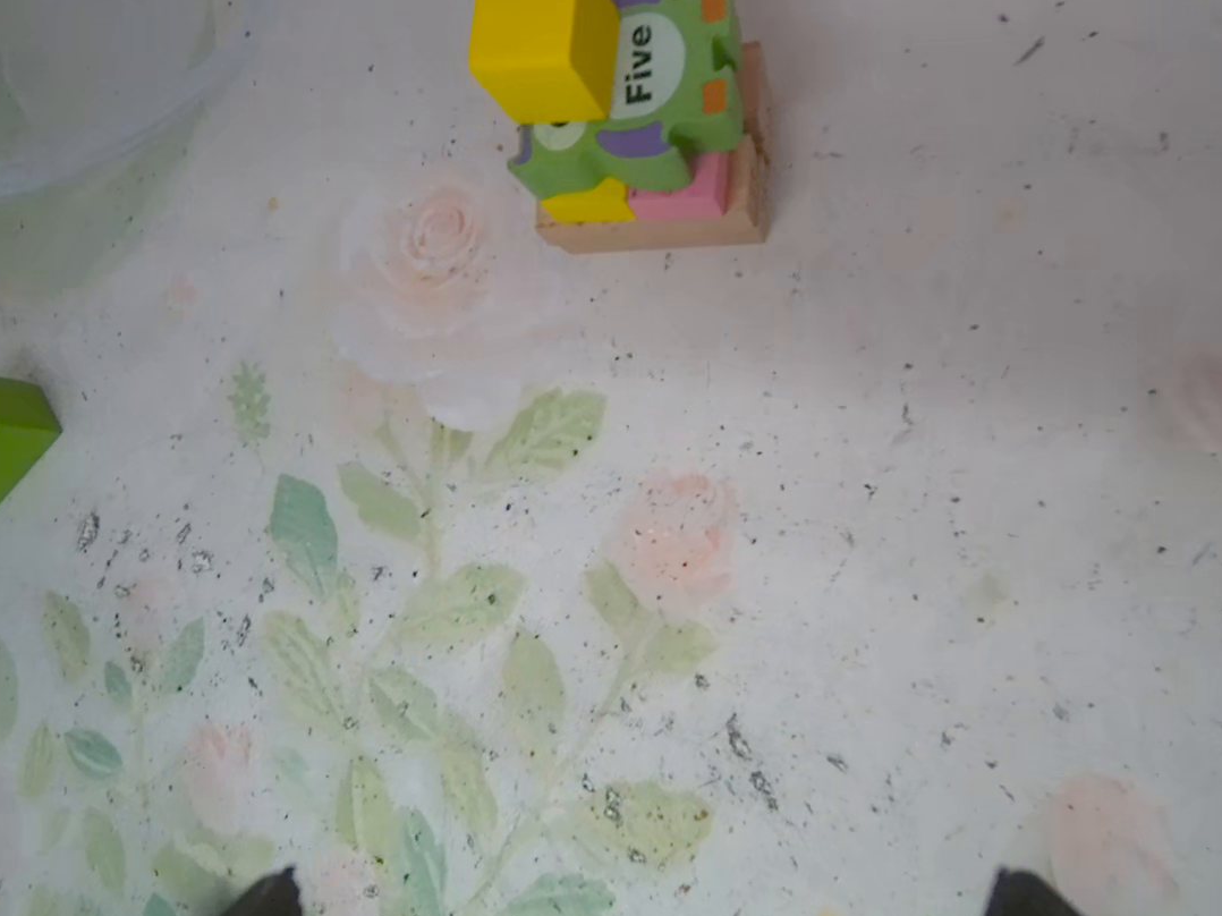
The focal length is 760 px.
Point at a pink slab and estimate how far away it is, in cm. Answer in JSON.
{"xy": [710, 192], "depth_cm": 23.0}
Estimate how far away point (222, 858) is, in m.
0.322
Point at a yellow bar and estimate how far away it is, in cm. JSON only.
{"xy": [587, 205], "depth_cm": 24.5}
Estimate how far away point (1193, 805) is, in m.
0.221
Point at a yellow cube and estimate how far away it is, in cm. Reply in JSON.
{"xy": [542, 30], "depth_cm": 19.7}
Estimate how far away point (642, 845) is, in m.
0.269
